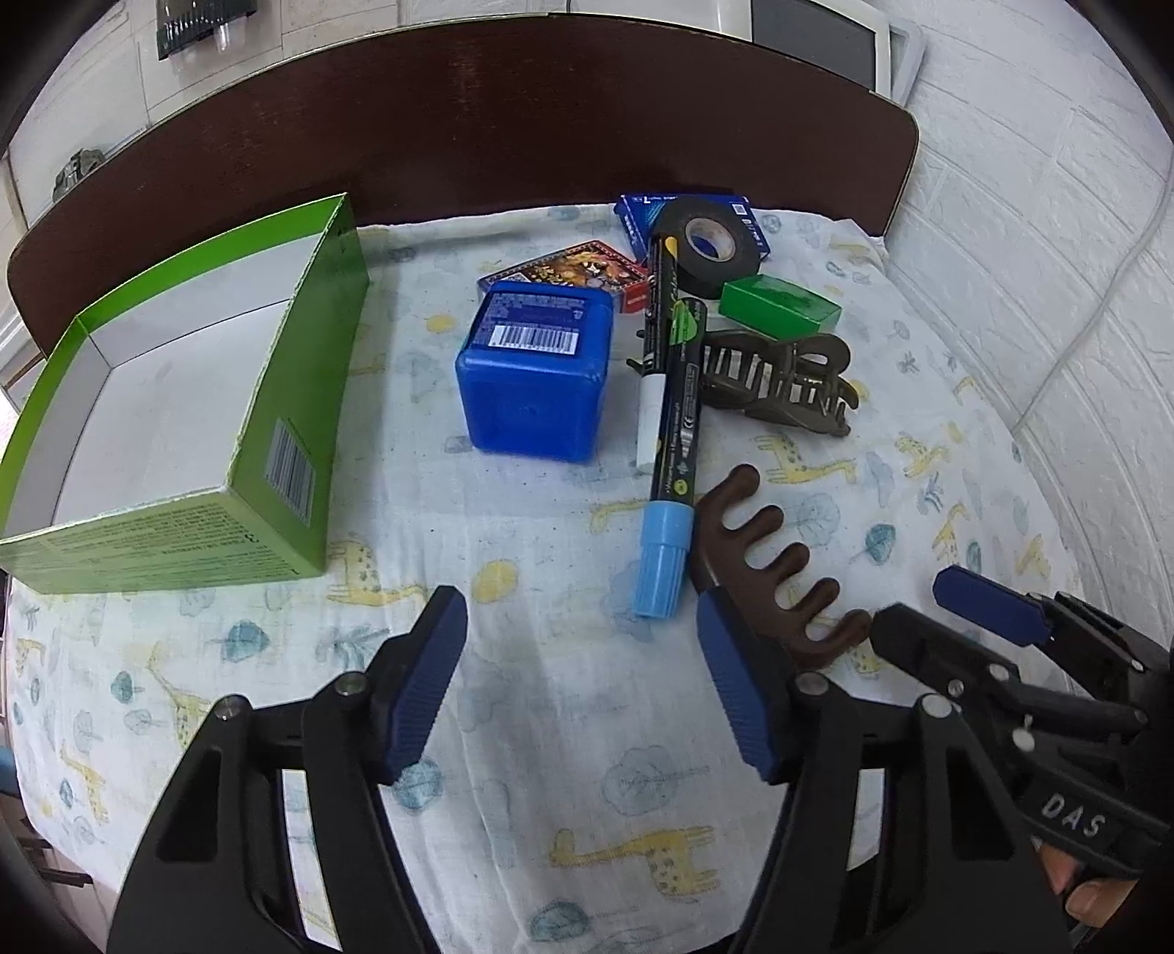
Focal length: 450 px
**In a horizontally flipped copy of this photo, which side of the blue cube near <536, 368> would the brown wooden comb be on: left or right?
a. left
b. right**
a.

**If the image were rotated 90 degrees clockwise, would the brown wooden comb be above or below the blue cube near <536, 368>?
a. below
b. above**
a.

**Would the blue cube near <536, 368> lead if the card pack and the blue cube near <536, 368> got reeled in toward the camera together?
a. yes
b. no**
a.

